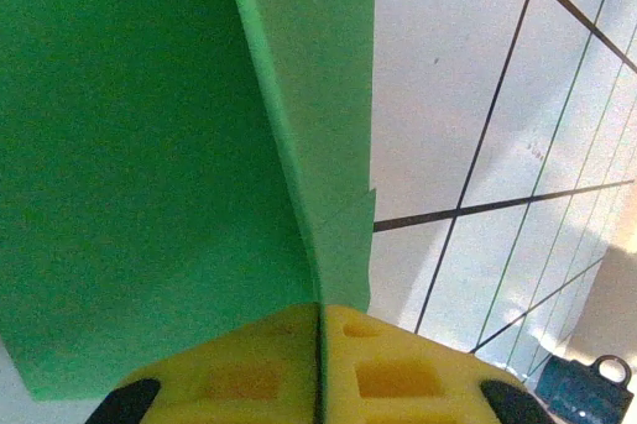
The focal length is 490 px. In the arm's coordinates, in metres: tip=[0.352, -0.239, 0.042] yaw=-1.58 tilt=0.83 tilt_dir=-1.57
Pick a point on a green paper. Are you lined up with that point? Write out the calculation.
Green paper: pixel (141, 183)
Going straight down, the gripper lands at: (226, 262)
Gap right in the image ≈ -0.016 m
Gap up in the image ≈ 0.027 m
Image right, in the arm's axes = (cos(yaw), sin(yaw)) = (cos(-1.58), sin(-1.58)) = (-0.009, -1.000)
Image up, in the arm's axes = (-sin(yaw), cos(yaw)) = (1.000, -0.009)
Move = gap right × image right + gap up × image up = -0.016 × (-0.009, -1.000) + 0.027 × (1.000, -0.009) = (0.027, 0.016) m
Target = tip + move = (0.352, -0.239) + (0.027, 0.016) = (0.379, -0.223) m
Distance to move = √(0.027² + 0.016²) = 0.031 m
Lined up (within 0.02 m)? 0.031 ≥ 0.02, so no
